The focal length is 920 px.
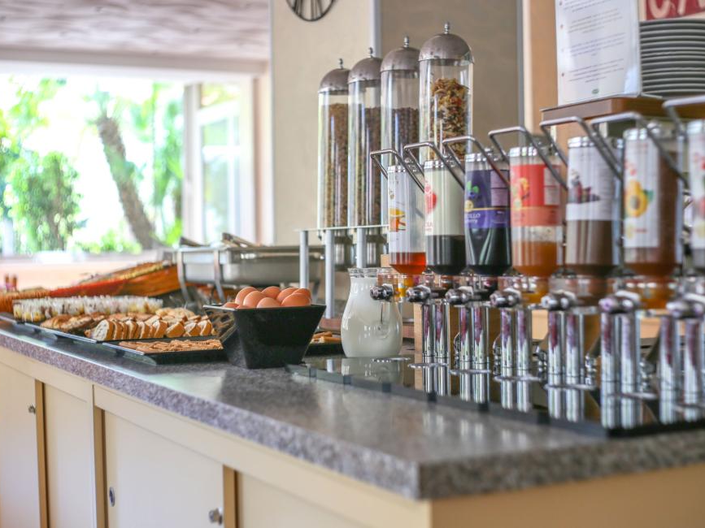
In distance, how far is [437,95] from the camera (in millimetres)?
1797

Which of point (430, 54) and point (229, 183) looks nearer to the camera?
point (430, 54)

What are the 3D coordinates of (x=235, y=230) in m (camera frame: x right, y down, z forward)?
(-1.18, -0.34, 9.30)

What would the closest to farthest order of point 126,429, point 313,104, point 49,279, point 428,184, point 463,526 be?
point 463,526
point 428,184
point 126,429
point 313,104
point 49,279

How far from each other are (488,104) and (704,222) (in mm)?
2158

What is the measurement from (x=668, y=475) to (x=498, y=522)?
0.68ft

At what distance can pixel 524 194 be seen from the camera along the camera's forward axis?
1.20 metres

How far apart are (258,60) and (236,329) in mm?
7308

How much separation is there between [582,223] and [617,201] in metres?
0.05

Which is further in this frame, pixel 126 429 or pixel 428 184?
pixel 126 429

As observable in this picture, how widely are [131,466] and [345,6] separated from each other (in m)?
1.93

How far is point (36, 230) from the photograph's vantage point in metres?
8.67

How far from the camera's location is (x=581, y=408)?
3.33 ft

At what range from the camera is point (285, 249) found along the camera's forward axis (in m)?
2.65

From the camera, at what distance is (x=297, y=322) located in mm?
1555

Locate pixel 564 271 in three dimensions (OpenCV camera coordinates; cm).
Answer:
(28, 1, 121)

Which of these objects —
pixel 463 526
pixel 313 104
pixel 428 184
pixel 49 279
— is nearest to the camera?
pixel 463 526

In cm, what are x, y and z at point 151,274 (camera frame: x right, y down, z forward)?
(-67, 4, 309)

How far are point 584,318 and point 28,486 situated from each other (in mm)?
1743

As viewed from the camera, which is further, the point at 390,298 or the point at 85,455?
the point at 85,455

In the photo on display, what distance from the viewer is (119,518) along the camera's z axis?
5.64 feet

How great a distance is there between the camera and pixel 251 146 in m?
8.92

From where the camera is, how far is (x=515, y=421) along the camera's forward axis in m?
0.98
